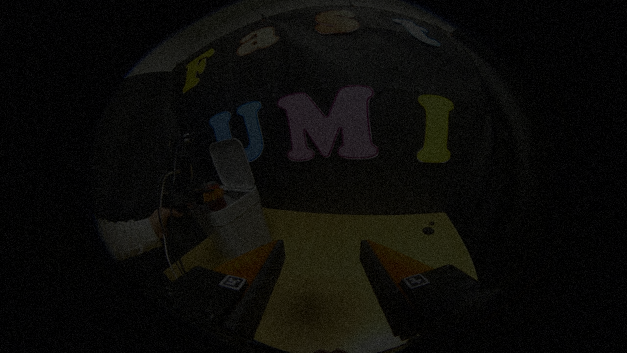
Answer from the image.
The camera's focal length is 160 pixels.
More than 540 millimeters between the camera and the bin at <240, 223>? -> No
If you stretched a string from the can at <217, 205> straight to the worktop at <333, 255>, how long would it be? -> About 435 millimeters
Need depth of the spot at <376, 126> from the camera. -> About 491 millimeters
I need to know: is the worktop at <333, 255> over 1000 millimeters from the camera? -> No
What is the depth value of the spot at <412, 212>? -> About 625 millimeters
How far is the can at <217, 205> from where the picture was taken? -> About 370 millimeters
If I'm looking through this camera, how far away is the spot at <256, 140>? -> About 626 millimeters
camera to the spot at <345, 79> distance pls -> About 440 millimeters
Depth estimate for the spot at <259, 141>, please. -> About 625 millimeters
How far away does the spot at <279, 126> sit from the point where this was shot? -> About 582 millimeters
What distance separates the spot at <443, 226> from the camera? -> About 510 millimeters
